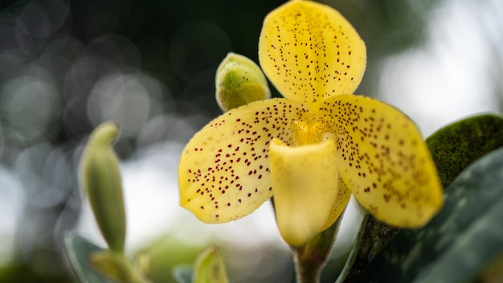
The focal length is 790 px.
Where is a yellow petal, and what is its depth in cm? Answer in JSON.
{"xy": [235, 159], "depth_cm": 18.8}
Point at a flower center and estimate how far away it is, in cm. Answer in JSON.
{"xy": [308, 133], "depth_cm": 18.4}
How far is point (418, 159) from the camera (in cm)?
15.6
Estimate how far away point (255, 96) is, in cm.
18.8
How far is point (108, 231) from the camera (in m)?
0.155
